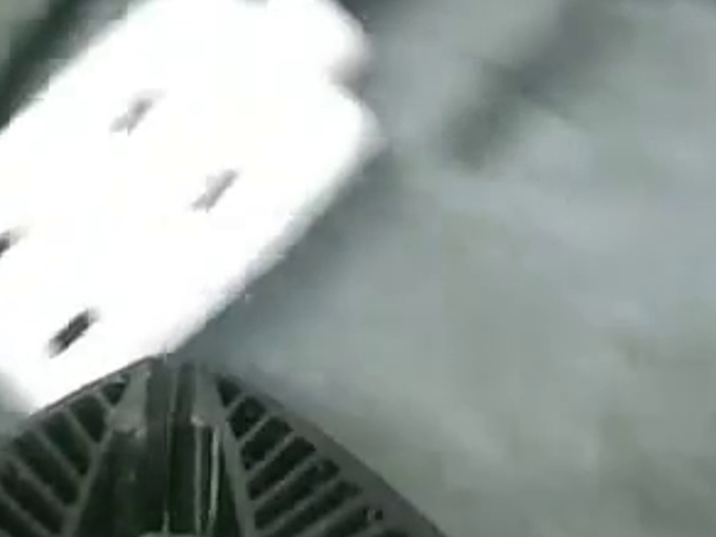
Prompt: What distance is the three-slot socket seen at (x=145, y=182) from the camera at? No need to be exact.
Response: It's roughly 6 inches from the lens.

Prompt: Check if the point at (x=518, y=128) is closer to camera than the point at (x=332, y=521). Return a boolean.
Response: false

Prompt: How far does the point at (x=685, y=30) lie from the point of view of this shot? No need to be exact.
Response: 6 inches.

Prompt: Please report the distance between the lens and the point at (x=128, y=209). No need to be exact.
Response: I'd say 6 inches.

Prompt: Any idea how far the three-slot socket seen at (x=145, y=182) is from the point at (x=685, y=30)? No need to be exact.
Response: Around 3 inches.

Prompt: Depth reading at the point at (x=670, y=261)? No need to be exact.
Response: It's 6 inches away.

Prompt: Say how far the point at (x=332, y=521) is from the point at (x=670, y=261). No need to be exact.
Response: The distance is about 3 inches.

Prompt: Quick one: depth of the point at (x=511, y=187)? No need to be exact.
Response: The camera is 6 inches from the point at (x=511, y=187).

